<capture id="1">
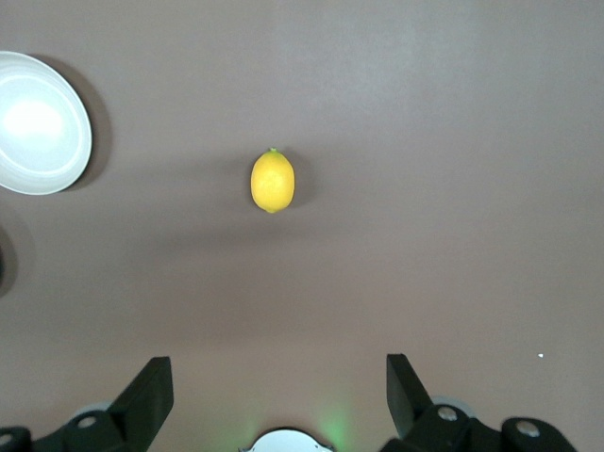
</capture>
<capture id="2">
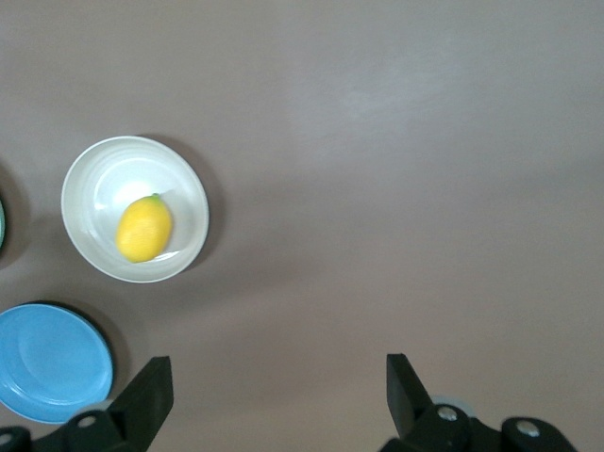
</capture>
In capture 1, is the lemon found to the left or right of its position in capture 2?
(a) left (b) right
(b)
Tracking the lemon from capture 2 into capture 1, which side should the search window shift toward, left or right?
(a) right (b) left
(a)
